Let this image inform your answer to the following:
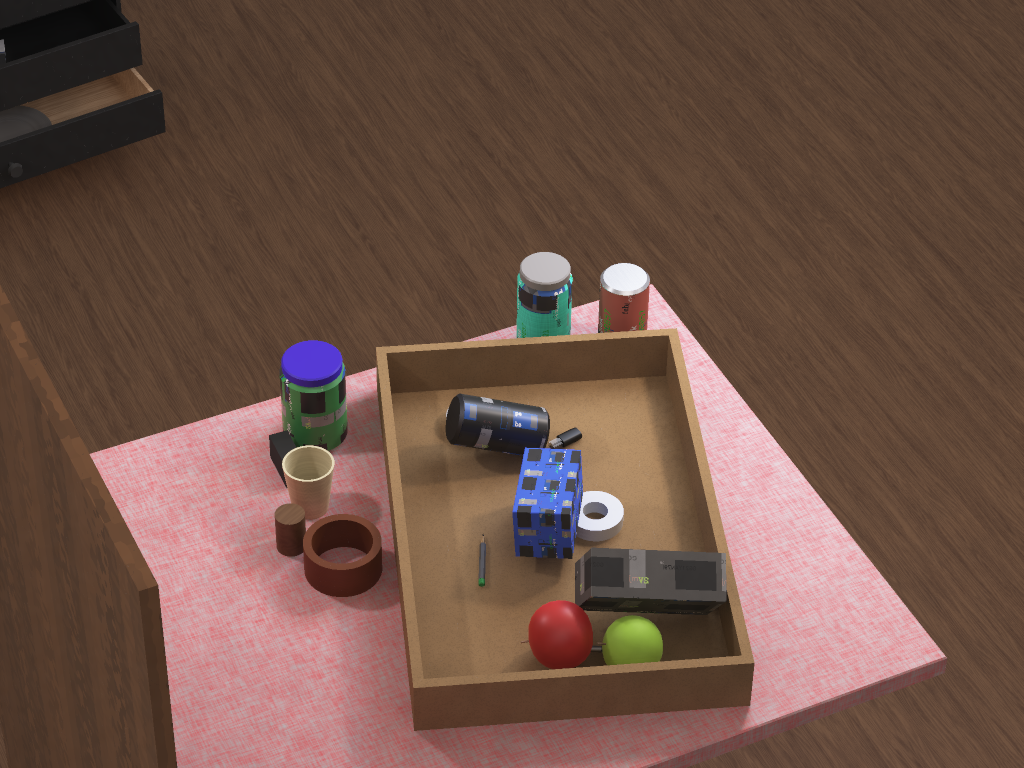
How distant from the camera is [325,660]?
339.4 cm

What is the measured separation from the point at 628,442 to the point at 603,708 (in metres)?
0.472

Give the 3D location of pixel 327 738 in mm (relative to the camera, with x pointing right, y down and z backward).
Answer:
(-216, 415, -3303)

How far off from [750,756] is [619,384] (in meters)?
0.843

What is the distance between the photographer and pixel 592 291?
16.927 feet

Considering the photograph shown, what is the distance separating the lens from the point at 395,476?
11.561 feet

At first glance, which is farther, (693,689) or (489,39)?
(489,39)

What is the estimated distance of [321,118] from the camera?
5.541 m

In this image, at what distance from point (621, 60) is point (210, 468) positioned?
2.278 metres

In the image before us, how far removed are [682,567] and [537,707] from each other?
24.3 centimetres

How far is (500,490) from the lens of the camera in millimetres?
3610

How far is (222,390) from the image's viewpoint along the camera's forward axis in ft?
16.233

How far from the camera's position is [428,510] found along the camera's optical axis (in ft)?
11.752

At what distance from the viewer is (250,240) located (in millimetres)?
5257

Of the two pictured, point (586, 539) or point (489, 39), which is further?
point (489, 39)

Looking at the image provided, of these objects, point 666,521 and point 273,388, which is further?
point 273,388

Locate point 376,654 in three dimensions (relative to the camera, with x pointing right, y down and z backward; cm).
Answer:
(-16.3, 32.6, -340.2)
